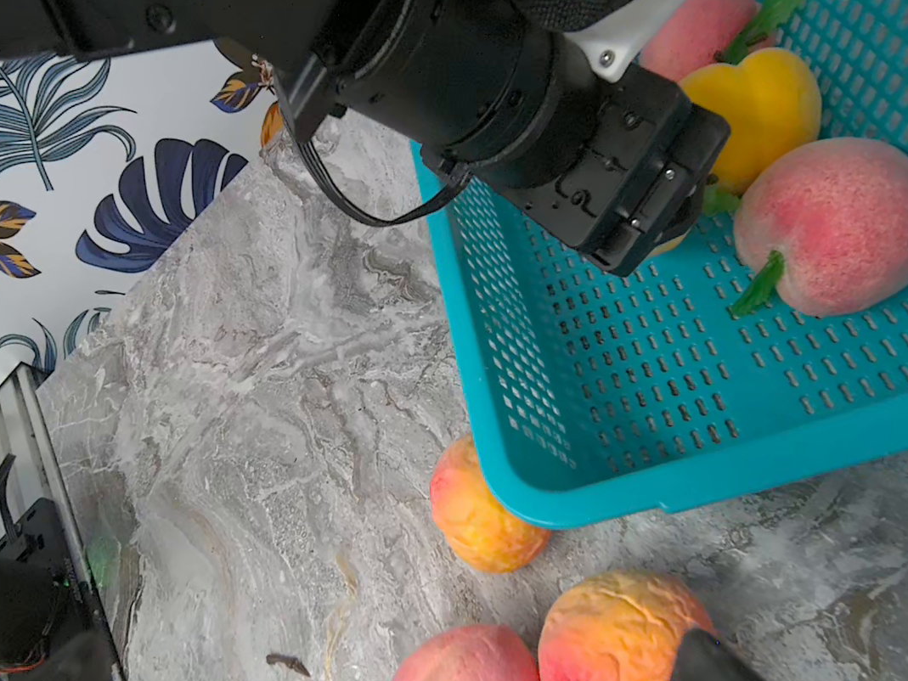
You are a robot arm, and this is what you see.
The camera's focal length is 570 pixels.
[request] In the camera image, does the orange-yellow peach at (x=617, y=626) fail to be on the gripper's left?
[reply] yes
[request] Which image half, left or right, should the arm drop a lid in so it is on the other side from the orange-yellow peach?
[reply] left
